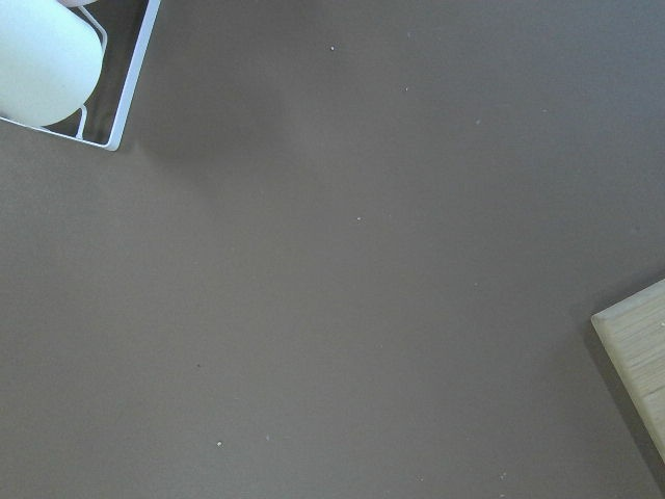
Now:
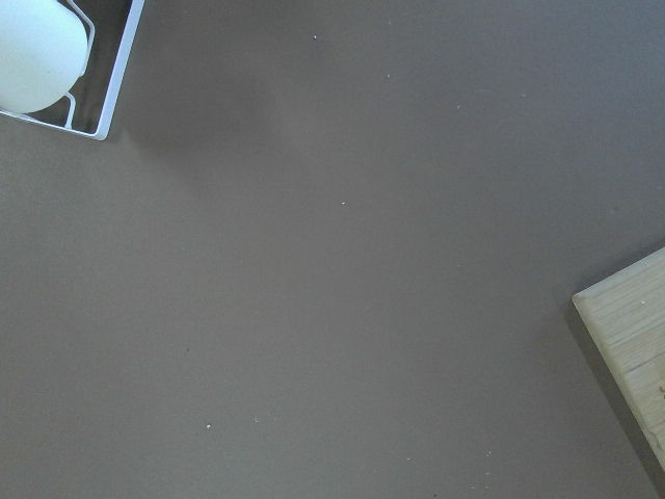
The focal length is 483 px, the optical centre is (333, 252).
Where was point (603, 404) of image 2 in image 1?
[620, 427]
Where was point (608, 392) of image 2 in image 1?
[625, 414]
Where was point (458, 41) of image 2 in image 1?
[478, 54]
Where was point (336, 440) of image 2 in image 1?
[348, 459]
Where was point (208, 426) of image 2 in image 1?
[219, 444]
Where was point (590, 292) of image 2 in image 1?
[610, 313]
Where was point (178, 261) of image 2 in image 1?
[190, 275]
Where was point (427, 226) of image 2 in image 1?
[444, 243]
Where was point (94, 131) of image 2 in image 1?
[105, 141]
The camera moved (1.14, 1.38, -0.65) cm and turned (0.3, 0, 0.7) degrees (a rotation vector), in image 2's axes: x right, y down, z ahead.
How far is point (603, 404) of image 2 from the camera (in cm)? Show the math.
Match in image 1: (620, 427)
Lens distortion: small
With the camera's turn undone = (620, 427) rotated by (-0.3, 0, -0.7) degrees = (623, 426)
Disparity in y = 426 − 404 = 22 px
Pixels from centre = 426 − 252 = 174 px
Depth = (focal length × move down − pixels from centre × move ahead) ÷ disparity = (483 × 1.38 − 174 × (-0.65)) ÷ 22 = (666.54 − (-113.1)) ÷ 22 = 779.64 ÷ 22 = 35.4 cm
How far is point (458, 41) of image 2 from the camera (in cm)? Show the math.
Match in image 1: (478, 54)
Lens distortion: small
With the camera's turn undone = (478, 54) rotated by (-0.3, 0, -0.7) degrees = (475, 55)
Disparity in x = 475 − 458 = 17 px
Pixels from centre = 475 − 333 = 142 px
Depth = (focal length × move right − pixels from centre × move ahead) ÷ disparity = (483 × 1.14 − 142 × (-0.65)) ÷ 17 = (550.62 − (-92.3)) ÷ 17 = 642.92 ÷ 17 = 37.8 cm
